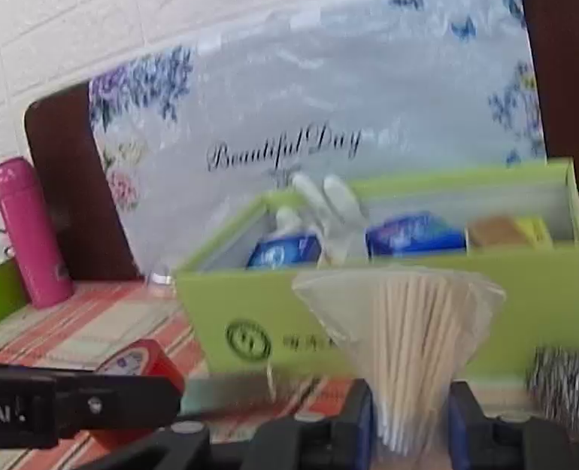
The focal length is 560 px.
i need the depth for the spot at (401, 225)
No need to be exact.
Approximately 38 cm

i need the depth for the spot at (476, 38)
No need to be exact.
Approximately 40 cm

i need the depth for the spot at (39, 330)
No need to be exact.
Approximately 60 cm

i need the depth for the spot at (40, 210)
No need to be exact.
Approximately 69 cm

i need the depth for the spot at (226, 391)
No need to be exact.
Approximately 34 cm

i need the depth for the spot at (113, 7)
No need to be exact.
Approximately 59 cm

